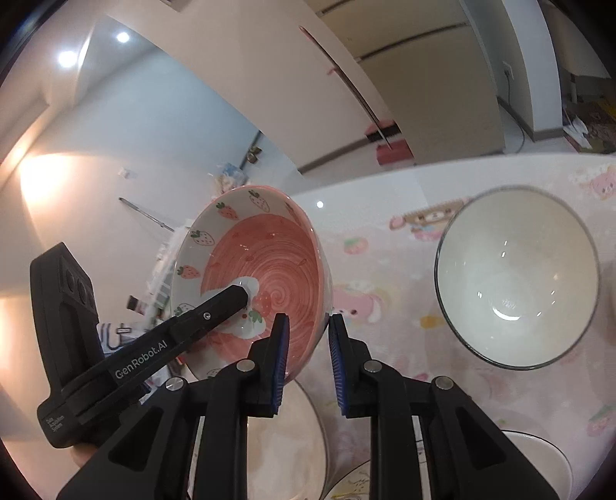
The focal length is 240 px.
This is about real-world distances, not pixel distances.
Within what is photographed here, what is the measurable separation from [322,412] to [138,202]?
7.981ft

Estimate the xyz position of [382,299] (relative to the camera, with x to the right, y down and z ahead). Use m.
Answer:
(0.069, 0.037, 0.210)

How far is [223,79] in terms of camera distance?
1.157 metres

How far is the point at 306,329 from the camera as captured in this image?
0.142m

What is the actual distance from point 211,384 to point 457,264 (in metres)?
0.154

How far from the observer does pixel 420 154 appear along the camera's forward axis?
99.7 cm

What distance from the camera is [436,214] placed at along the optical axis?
0.693ft

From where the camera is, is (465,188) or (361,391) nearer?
(361,391)

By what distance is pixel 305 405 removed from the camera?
0.661 ft

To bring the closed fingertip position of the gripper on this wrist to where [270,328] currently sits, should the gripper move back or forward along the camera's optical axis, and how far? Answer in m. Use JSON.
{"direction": "forward", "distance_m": 0.032}

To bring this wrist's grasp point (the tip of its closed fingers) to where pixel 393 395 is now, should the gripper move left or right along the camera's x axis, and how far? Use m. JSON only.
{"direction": "right", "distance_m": 0.026}

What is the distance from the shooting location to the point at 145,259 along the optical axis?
1.837 m

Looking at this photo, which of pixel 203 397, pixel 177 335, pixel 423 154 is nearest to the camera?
pixel 203 397

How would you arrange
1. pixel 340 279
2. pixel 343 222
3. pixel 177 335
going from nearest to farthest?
pixel 177 335, pixel 340 279, pixel 343 222

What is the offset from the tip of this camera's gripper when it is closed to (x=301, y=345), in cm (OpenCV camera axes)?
(-0.5, 1.5, 0.6)

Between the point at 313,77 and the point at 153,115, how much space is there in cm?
208.1

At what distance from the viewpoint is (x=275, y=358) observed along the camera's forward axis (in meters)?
0.085

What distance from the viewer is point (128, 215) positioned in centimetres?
173.2

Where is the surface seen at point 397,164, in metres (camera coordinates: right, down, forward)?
(0.533, -0.565, 1.249)

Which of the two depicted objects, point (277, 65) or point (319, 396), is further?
point (277, 65)

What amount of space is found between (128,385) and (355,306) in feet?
0.654

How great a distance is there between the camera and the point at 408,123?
858 millimetres

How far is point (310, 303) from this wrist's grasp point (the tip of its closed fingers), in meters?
0.022

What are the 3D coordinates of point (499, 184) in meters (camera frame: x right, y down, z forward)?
(0.194, -0.076, 0.172)

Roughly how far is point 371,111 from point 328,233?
1.130m

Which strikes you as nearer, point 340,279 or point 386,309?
point 386,309

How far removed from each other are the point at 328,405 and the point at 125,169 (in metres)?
2.590
